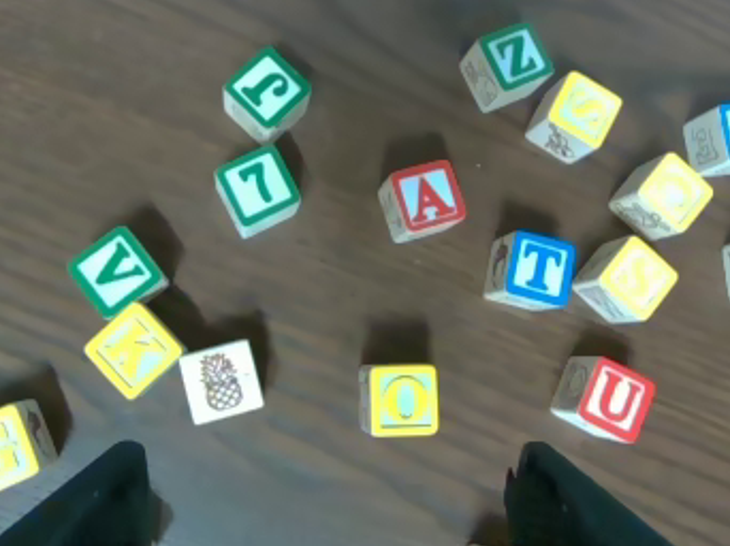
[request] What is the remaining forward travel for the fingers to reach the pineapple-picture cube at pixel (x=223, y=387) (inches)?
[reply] Close to 6.5 in.
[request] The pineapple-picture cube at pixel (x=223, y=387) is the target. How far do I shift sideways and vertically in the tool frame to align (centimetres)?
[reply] The in-plane displacement from the gripper axis to the pineapple-picture cube at pixel (x=223, y=387) amounts to 4.3 cm to the left and 11.4 cm down.
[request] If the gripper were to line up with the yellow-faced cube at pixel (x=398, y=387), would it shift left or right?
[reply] Right, that's it.
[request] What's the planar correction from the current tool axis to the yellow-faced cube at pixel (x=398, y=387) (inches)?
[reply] Aligning the claw with the yellow-faced cube at pixel (x=398, y=387) in the gripper's frame takes 1.3 in to the right and 4.7 in down.
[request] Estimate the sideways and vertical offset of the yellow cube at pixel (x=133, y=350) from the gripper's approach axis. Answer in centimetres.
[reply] To center the yellow cube at pixel (x=133, y=350) on the tool axis, the gripper moves 8.0 cm to the left and 9.9 cm down.
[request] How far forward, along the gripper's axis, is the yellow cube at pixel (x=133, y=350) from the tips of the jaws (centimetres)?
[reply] The yellow cube at pixel (x=133, y=350) is 17.0 cm ahead.
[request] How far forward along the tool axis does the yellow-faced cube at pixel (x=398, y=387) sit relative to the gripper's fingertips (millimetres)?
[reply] The yellow-faced cube at pixel (x=398, y=387): 172 mm.
